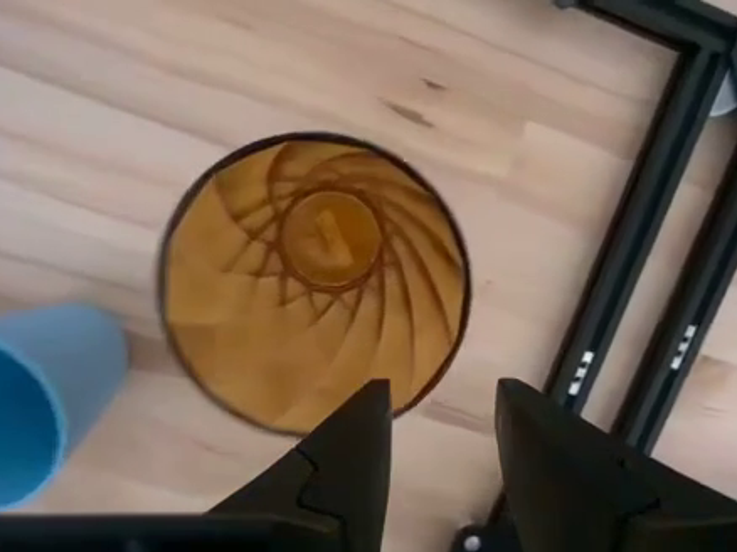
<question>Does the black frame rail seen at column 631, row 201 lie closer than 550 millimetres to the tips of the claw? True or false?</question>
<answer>true</answer>
